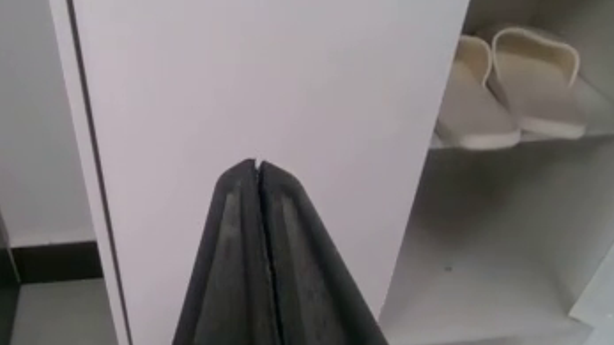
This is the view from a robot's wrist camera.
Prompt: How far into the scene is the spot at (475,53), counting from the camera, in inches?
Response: 23.6 in

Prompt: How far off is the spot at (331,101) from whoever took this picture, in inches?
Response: 16.3 in

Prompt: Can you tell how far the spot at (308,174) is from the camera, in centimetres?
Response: 44.7 cm

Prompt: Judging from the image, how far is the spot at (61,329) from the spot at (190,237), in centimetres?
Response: 39.4 cm

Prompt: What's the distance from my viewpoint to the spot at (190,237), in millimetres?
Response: 455 mm

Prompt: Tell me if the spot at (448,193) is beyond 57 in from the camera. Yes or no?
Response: no

